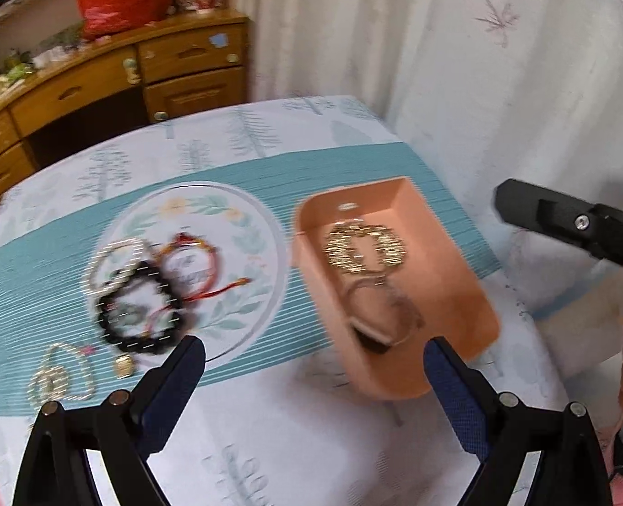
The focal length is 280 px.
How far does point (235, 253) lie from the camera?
24.8 centimetres

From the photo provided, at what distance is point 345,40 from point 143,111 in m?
0.684

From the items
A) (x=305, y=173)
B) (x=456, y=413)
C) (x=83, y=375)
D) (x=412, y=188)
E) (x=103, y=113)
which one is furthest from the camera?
(x=103, y=113)

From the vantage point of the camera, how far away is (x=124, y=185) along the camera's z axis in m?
0.278

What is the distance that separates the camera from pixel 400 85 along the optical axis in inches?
15.52

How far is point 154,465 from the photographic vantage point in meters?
0.140

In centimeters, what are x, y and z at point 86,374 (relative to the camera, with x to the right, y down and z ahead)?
(-19.1, 10.1, 16.4)

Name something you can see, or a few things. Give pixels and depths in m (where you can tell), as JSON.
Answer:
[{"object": "orange tray", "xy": [450, 304], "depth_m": 0.240}, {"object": "gold chain", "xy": [59, 378]}, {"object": "gold hair comb", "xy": [363, 250], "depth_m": 0.264}, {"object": "pearl bracelet", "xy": [114, 263]}, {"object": "pink watch", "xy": [381, 318], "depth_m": 0.228}, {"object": "red cord bracelet", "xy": [189, 272]}]

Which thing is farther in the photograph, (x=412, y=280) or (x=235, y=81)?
(x=235, y=81)

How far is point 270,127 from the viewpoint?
0.362m

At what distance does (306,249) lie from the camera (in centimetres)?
20.4

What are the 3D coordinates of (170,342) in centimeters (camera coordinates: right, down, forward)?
(-11.0, 6.8, 19.1)

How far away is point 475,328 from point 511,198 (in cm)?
16.6

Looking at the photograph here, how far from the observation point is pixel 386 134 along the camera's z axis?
393 mm

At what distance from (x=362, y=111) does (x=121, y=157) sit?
0.377 metres

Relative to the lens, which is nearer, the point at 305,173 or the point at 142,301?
the point at 142,301

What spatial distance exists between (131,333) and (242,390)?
106 mm

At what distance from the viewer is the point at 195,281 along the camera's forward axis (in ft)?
0.747
